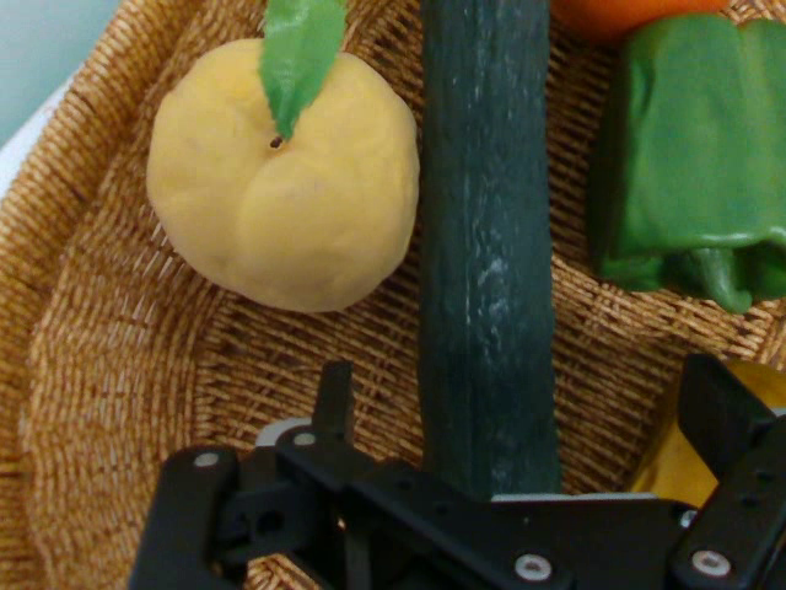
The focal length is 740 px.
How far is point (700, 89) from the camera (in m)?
0.21
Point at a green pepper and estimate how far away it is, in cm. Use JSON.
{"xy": [700, 148], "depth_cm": 20.7}
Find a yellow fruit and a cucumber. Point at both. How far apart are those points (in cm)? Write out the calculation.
Yellow fruit: at (284, 198), depth ~ 19.5 cm
Cucumber: at (485, 246), depth ~ 19.7 cm
Gap across the image ~ 5.5 cm
Depth gap = 19.7 - 19.5 = 0.2 cm
Distance = sqrt(gap across the image**2 + depth gap**2) = sqrt(5.5**2 + 0.2**2) = 5.5 cm
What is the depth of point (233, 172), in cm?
19.6
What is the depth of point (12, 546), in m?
0.19
